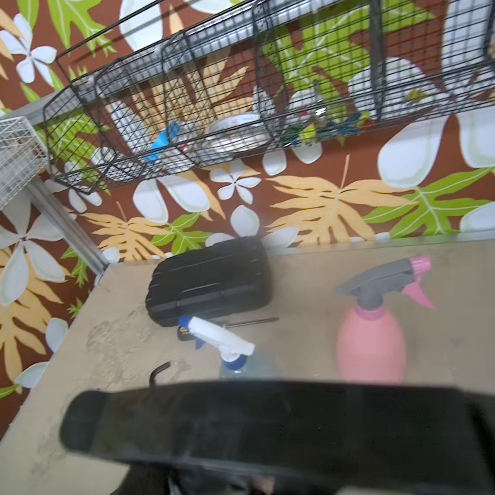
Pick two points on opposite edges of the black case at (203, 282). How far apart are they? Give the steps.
True size: about 24.5 cm
Edges: (147, 294), (269, 269)
Size in the image = sqrt((269 - 147)^2 + (294 - 269)^2) = 125 px
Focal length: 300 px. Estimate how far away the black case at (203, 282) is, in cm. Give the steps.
Depth = focal length * true size / size in the image = 300 * 24.5 / 125 = 58.8 cm
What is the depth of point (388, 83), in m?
0.398
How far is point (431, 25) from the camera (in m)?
0.348
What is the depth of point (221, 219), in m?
0.657
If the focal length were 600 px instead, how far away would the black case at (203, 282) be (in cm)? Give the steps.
Depth = focal length * true size / size in the image = 600 * 24.5 / 125 = 117.6 cm
